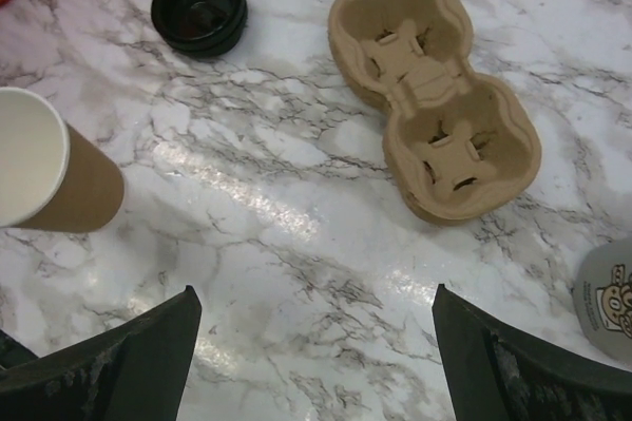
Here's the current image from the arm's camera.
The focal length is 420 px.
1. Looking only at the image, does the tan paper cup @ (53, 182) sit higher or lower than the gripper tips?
higher
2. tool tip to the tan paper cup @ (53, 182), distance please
~197 millimeters
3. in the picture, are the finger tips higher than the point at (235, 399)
yes
